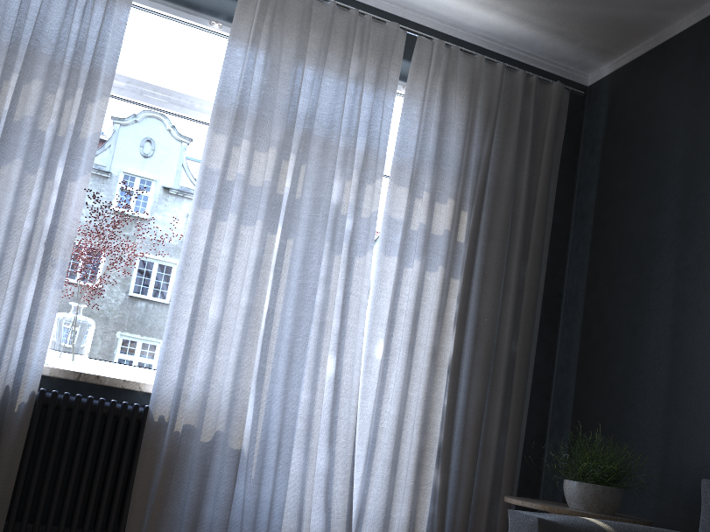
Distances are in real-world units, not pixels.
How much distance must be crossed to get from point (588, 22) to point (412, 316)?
1.77 meters

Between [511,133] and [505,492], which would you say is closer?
[505,492]

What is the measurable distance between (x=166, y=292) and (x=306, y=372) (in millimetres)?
806

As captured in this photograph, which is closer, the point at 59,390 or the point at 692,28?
the point at 59,390

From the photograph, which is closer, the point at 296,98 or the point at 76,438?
the point at 76,438

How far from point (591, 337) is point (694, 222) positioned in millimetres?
811

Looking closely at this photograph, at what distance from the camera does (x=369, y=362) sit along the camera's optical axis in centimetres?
360

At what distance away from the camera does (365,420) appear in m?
3.55

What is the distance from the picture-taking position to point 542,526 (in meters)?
2.49

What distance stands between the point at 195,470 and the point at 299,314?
801 millimetres

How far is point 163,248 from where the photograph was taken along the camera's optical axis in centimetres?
375

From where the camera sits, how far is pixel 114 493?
10.5 feet

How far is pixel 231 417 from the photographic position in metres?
3.32

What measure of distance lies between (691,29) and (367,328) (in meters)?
2.14

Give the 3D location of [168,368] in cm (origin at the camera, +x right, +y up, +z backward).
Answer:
(-79, -43, -328)

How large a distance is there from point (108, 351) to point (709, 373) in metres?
2.63

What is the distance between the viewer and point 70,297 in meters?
3.57

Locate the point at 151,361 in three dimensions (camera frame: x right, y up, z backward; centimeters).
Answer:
(-95, -45, -365)

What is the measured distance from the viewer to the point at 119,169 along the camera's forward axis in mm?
3739

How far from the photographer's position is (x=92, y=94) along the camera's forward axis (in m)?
3.33

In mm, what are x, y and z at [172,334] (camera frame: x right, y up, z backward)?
(-776, -293, -3312)

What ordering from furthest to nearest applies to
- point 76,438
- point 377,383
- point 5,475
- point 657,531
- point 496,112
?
point 496,112
point 377,383
point 76,438
point 5,475
point 657,531

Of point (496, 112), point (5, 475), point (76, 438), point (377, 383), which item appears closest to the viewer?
point (5, 475)
